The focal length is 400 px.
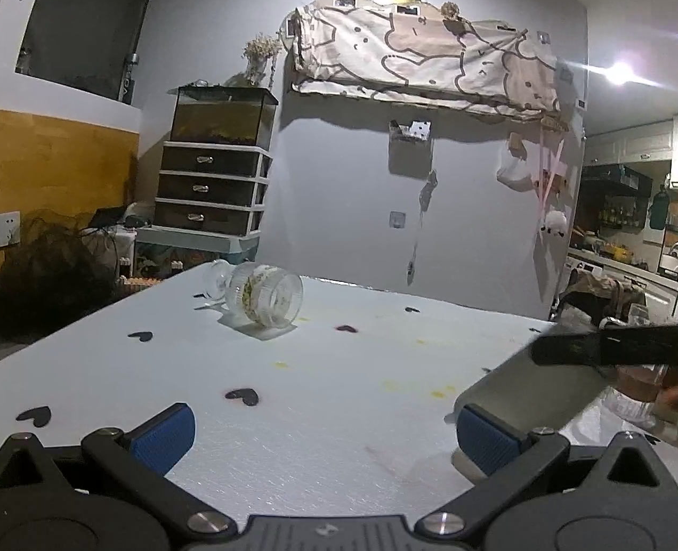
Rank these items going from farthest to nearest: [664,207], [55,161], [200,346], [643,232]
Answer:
1. [643,232]
2. [664,207]
3. [55,161]
4. [200,346]

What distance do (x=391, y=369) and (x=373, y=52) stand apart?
119.9 cm

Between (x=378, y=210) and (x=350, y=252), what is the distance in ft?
0.582

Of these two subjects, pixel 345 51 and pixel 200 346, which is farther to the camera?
pixel 345 51

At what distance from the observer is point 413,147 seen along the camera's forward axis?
1.316 metres

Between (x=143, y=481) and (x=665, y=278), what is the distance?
8.594 feet

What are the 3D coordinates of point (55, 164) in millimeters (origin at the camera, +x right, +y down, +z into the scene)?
(-818, -347, 921)

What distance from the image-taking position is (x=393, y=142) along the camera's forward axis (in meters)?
1.317

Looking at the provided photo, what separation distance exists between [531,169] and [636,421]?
1.126 metres

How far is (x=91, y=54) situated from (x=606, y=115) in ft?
10.246

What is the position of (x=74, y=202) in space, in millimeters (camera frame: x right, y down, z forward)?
(-825, -252, 1046)

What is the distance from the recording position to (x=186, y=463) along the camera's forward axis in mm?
221

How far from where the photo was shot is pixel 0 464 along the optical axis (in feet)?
0.192

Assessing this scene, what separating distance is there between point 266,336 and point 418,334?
22.5cm

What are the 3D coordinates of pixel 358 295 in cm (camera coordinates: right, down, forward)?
(3.7, 3.7, 73.4)

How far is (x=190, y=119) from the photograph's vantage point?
117.4 centimetres

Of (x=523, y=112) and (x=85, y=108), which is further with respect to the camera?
(x=523, y=112)

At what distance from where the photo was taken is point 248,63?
1212 millimetres

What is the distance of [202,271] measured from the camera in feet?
2.363

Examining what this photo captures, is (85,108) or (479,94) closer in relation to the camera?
(85,108)

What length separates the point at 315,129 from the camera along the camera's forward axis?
1329mm

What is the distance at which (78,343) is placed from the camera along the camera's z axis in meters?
0.349

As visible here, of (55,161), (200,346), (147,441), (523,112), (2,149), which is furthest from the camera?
(523,112)
